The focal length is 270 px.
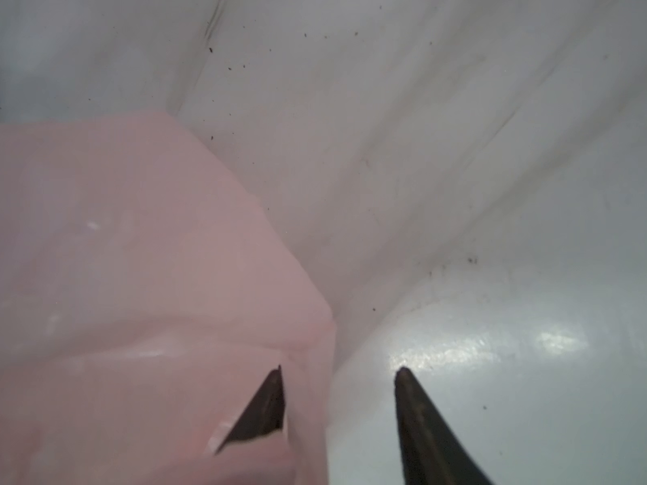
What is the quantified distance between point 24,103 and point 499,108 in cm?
35.6

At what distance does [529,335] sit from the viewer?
0.384 feet

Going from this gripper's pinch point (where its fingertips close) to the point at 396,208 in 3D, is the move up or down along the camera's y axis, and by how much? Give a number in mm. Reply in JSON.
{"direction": "up", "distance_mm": 63}

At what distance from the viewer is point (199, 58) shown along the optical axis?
6.28 inches

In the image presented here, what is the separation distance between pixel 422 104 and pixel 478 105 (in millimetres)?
23

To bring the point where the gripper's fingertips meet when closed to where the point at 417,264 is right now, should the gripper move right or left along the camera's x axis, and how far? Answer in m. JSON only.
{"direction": "right", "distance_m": 0.040}

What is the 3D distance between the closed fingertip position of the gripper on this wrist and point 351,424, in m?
0.09

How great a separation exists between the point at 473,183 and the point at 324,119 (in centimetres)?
7.7

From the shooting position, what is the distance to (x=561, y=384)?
4.55 inches

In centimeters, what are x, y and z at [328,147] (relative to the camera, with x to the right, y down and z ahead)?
(0.3, -4.6, 13.8)

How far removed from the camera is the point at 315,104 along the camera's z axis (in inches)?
5.37

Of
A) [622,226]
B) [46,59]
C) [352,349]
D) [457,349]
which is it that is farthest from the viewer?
[46,59]

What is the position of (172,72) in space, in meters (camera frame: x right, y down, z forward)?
(-0.092, -0.098, 0.169)

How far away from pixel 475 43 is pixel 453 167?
0.05 m

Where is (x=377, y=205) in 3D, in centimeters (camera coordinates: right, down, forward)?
(2.7, -1.7, 13.3)

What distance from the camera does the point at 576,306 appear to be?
0.11m

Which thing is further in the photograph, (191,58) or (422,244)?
(191,58)

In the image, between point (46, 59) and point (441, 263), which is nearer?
point (441, 263)

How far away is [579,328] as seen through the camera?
10.9 centimetres

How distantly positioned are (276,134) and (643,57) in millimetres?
150

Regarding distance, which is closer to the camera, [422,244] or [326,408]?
[422,244]

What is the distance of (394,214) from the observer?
0.13 meters

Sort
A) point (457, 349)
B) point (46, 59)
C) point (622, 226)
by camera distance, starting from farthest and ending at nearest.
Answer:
point (46, 59) → point (457, 349) → point (622, 226)

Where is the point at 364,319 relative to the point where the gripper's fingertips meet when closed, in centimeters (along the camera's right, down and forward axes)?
(1.7, -0.8, 5.1)

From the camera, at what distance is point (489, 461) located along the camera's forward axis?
135mm

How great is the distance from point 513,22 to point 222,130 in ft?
0.49

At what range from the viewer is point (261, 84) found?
0.481 ft
